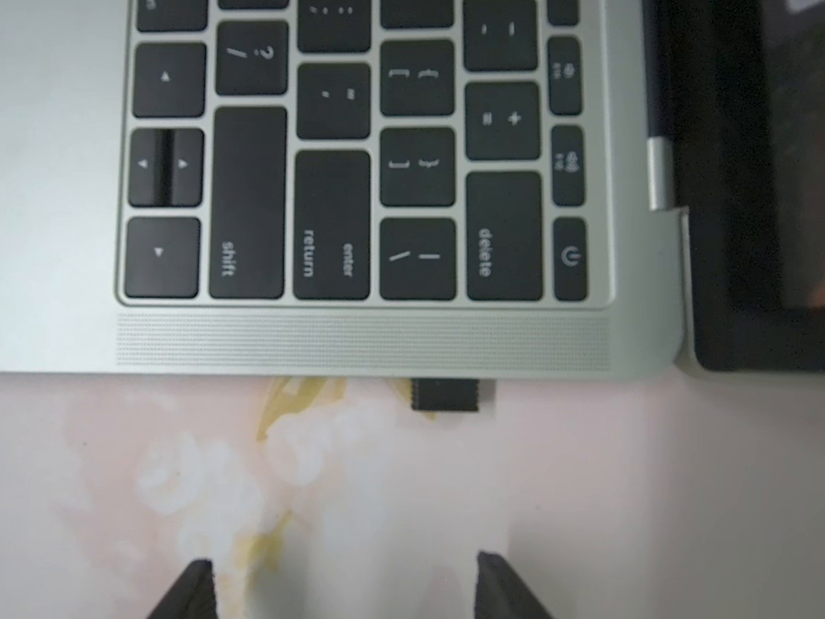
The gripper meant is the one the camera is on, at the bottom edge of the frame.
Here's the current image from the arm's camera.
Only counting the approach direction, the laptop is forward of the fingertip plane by 4.8 centimetres.
